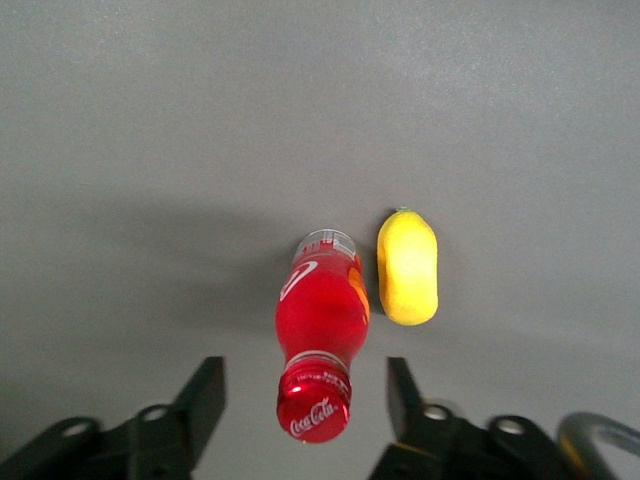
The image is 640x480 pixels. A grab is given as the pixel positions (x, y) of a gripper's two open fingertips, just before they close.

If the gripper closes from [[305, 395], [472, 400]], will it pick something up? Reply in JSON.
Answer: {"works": false, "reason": "finger_hits_object"}

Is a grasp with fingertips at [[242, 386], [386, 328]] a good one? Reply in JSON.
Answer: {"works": true}

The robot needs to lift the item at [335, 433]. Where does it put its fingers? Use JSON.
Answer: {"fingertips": [[229, 352], [402, 349]]}

